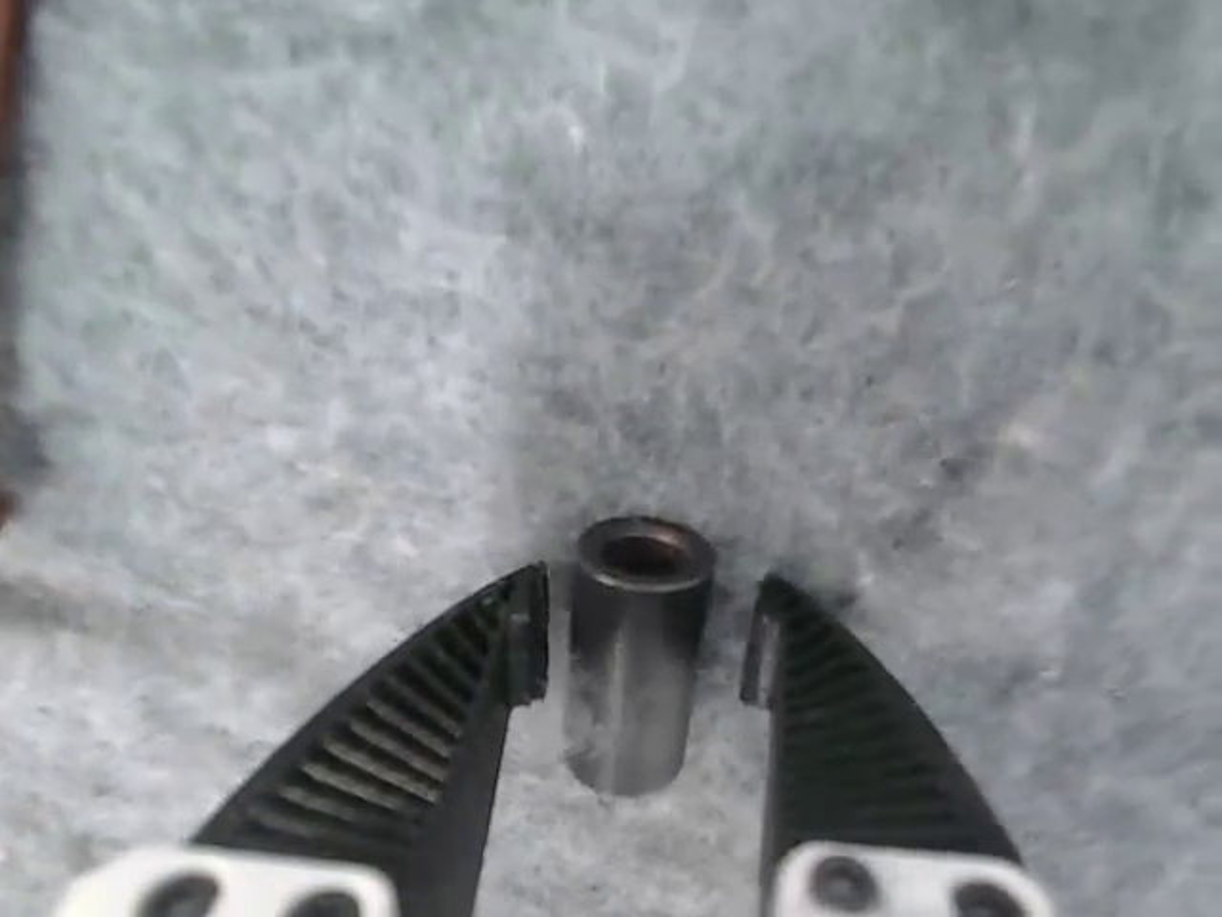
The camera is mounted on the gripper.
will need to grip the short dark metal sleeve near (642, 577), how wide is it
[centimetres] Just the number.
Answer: 1.7
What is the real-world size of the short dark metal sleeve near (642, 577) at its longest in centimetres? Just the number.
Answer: 3.9
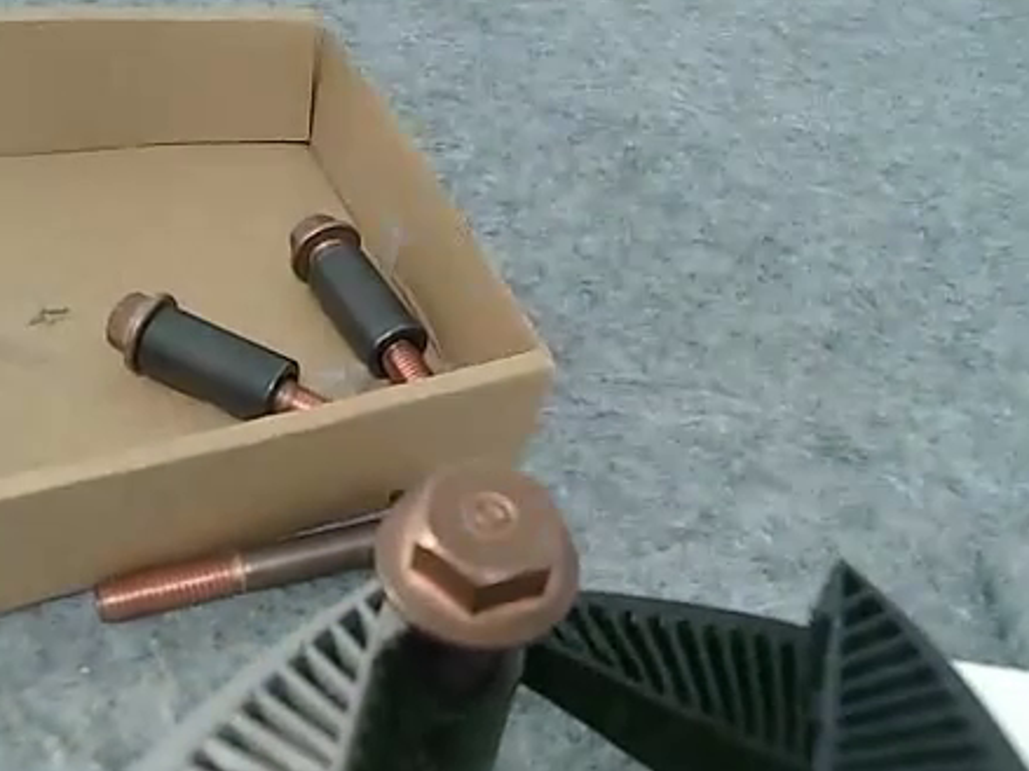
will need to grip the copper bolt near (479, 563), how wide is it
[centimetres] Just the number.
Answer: 2.0
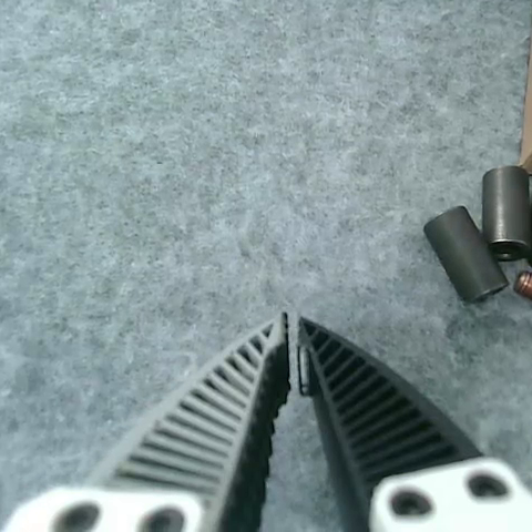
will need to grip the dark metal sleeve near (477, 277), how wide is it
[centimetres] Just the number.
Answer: 1.6
